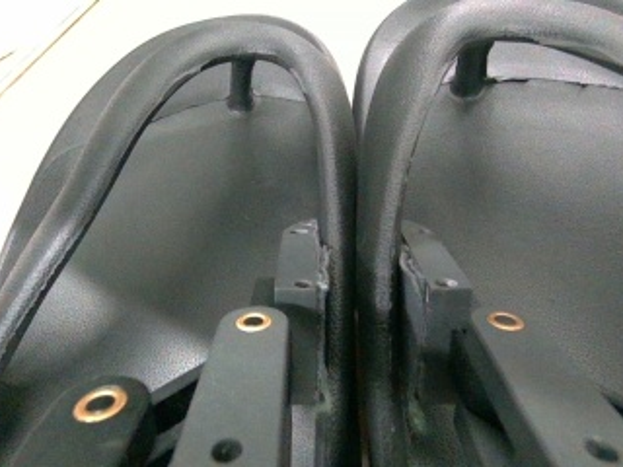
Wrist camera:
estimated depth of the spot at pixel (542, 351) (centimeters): 6
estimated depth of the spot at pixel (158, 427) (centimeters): 6
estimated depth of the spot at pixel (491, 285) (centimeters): 13
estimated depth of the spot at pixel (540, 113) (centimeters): 17
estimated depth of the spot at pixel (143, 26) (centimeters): 27
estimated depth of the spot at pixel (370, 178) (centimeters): 10
